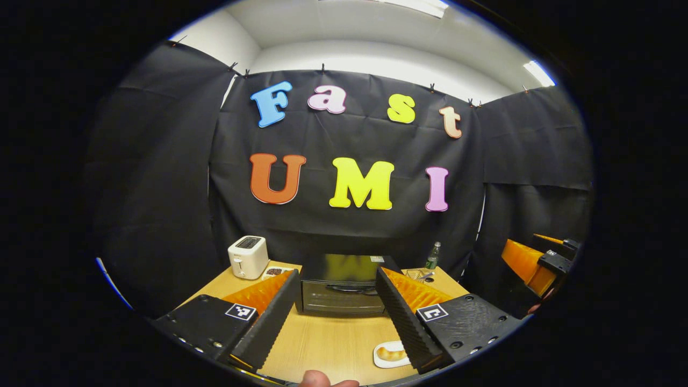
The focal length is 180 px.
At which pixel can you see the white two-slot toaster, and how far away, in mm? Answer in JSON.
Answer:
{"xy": [247, 257], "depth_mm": 573}

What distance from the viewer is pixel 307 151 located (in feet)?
2.927

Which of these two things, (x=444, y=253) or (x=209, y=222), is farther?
(x=444, y=253)

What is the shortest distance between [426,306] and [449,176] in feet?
3.453

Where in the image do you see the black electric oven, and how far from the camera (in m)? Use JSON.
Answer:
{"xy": [342, 285], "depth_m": 0.416}

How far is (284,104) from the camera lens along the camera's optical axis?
84.9 centimetres

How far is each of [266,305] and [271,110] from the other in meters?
1.089

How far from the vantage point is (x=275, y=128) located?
86.6 cm

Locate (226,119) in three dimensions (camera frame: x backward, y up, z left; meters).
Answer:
(-0.762, 0.544, 0.715)

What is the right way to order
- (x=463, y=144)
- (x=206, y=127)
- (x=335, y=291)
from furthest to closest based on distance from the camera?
(x=463, y=144) > (x=206, y=127) > (x=335, y=291)

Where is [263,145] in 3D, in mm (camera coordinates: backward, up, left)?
(-867, 338, 457)

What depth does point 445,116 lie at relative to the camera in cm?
89.4

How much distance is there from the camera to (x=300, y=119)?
873 mm

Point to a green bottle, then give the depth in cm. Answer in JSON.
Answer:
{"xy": [431, 256], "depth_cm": 71.6}

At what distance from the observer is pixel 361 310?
0.442 metres

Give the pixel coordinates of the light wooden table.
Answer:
(333, 344)

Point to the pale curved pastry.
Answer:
[390,353]

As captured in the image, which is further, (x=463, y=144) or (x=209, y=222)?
(x=463, y=144)

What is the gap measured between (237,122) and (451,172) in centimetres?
136.3

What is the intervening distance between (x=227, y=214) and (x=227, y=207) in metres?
0.053

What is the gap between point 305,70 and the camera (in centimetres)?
84.5

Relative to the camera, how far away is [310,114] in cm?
87.5
